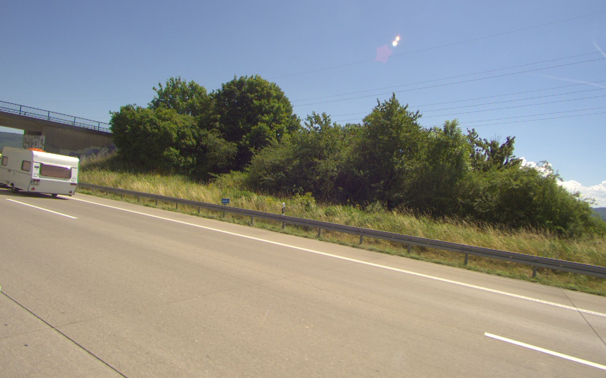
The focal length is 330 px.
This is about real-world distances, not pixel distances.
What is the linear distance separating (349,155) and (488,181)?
8.90 m

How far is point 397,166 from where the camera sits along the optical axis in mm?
21036

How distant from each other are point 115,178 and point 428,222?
1058 inches

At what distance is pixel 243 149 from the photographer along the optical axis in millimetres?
42014

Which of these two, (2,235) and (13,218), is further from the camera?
(13,218)

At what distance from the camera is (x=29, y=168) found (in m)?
16.7

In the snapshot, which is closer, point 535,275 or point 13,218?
point 13,218

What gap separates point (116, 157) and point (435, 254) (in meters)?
36.7

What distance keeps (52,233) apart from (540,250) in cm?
1584

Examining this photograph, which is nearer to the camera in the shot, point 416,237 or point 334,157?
point 416,237

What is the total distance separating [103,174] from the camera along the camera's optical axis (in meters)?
31.2

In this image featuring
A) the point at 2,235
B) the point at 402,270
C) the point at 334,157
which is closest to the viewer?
the point at 2,235

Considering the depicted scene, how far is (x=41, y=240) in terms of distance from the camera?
23.4 feet

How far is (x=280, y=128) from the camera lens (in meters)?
42.5

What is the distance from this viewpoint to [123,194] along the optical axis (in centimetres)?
2319

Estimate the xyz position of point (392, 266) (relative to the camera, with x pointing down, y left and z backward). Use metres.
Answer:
(2.17, -2.62, -9.56)

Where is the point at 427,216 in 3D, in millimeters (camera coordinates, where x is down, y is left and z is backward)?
(1572, -7406, -19572)

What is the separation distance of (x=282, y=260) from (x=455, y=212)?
14882mm

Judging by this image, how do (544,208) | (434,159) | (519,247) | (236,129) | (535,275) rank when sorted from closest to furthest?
(535,275)
(519,247)
(544,208)
(434,159)
(236,129)

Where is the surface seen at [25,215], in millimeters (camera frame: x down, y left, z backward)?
(782, 8465, -10395)

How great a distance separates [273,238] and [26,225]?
7.13m

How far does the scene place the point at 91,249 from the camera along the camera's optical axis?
6.80m

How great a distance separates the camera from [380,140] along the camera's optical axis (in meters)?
23.3
